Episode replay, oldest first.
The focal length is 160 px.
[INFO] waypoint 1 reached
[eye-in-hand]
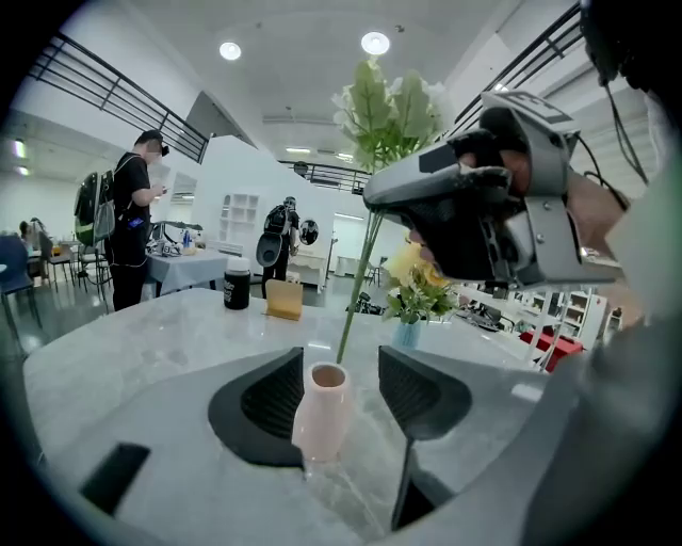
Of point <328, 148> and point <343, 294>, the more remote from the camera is point <328, 148>.
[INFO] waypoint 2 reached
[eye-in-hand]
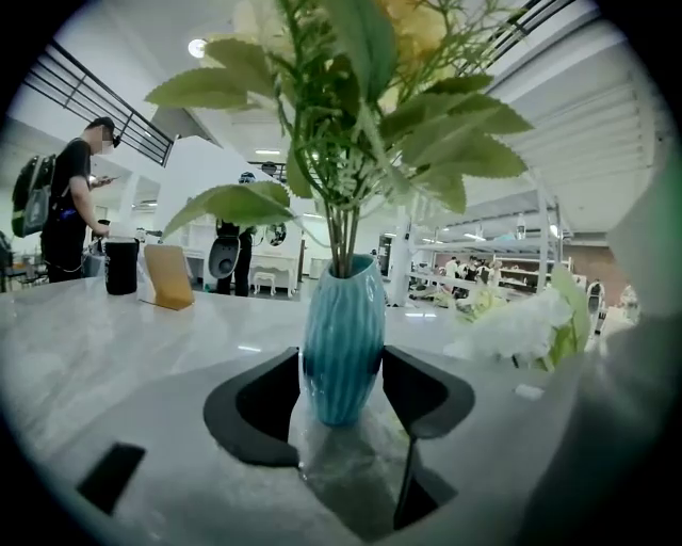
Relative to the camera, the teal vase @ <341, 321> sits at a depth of 0.08 meters.
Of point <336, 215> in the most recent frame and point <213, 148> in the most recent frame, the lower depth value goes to point <336, 215> in the most recent frame.
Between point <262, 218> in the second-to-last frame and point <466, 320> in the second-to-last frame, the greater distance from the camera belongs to point <262, 218> in the second-to-last frame.
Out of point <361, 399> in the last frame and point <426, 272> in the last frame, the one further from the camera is point <426, 272> in the last frame.
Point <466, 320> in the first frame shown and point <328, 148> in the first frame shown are 6.86 meters apart.
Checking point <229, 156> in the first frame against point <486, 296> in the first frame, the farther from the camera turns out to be point <229, 156> in the first frame.
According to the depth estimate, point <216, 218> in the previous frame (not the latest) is 3.11 meters from the camera.
